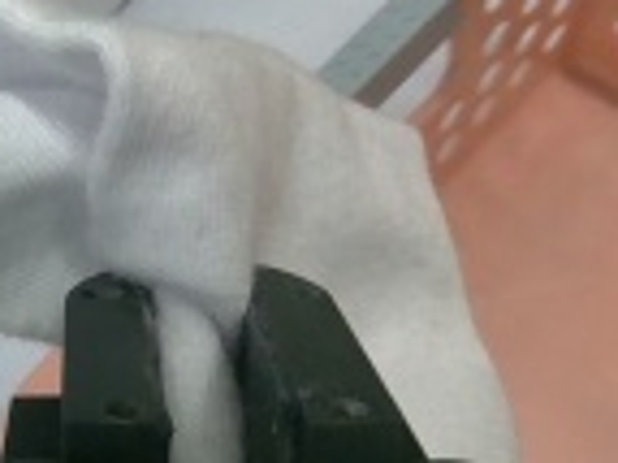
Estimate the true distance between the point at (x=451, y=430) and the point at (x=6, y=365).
Roughly 18.2 centimeters.
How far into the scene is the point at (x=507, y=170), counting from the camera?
Roughly 28.9 centimeters.
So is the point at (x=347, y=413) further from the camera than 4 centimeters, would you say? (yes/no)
Yes.
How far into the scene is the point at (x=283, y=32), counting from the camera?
Roughly 31.7 centimeters.
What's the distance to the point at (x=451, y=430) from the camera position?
Roughly 12.2 centimeters.
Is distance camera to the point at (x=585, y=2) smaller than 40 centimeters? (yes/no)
Yes.
